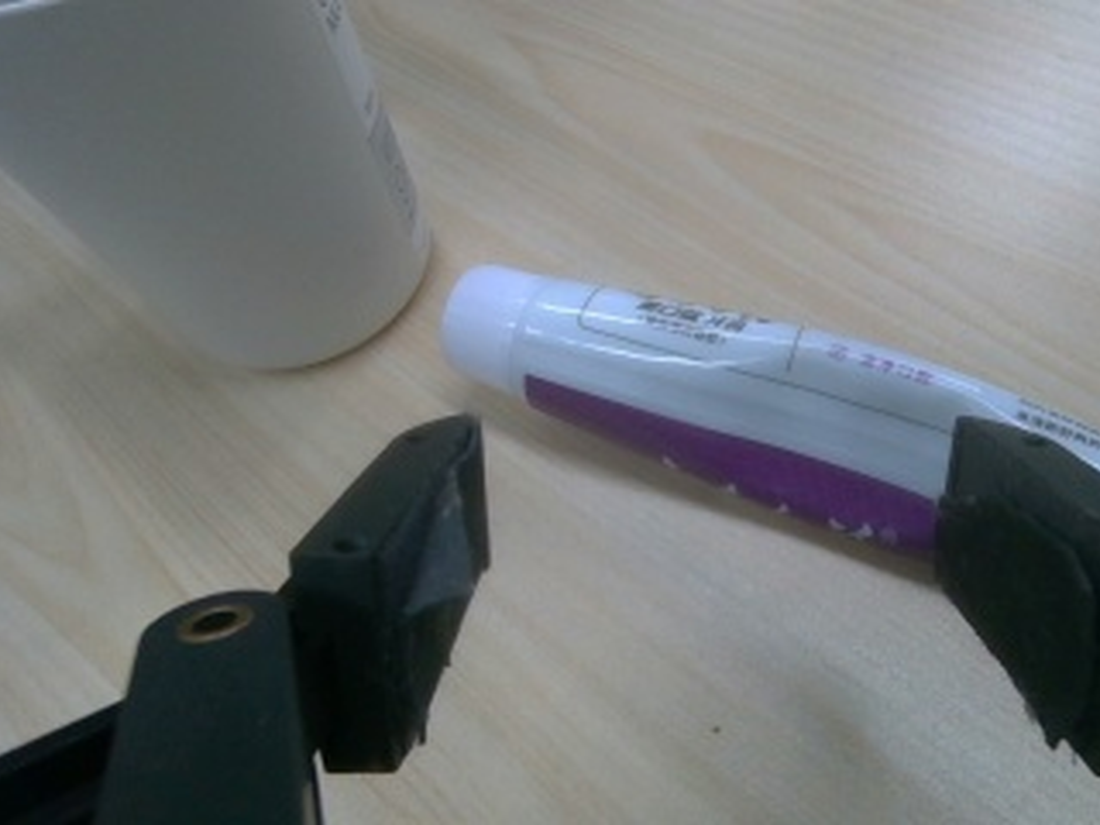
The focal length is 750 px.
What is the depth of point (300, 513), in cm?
17.0
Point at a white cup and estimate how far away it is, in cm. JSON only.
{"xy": [183, 118], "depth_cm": 12.7}
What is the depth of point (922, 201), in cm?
20.6
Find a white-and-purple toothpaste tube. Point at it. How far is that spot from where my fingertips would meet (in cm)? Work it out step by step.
Where the fingertips would meet: at (704, 455), depth ≈ 11.2 cm
White-and-purple toothpaste tube: at (788, 410), depth ≈ 14.6 cm
Forward = object depth − fingertip depth = 14.6 − 11.2 = 3.4 cm
Right of the fingertips ≈ 1.9 cm
Down from the fingertips ≈ -0.7 cm
Distance = √(forward² + right² + down²) = √(3.4² + 1.9² + (-0.7)²) = 4.0 cm
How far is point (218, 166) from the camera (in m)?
0.137
